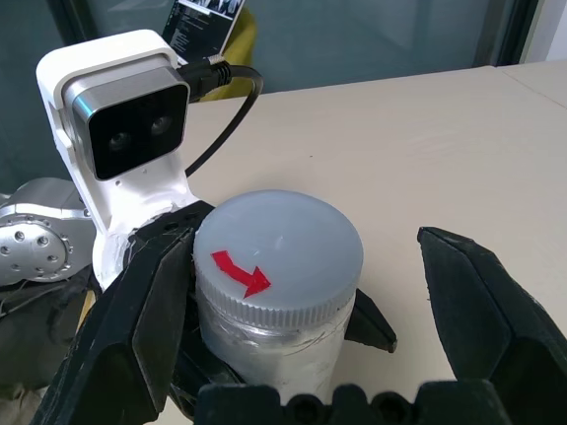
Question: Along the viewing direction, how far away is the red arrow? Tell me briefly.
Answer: Roughly 112 mm from the viewpoint.

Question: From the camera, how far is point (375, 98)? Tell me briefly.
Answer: 602 mm from the camera.

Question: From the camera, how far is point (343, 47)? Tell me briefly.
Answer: Depth: 940 mm.

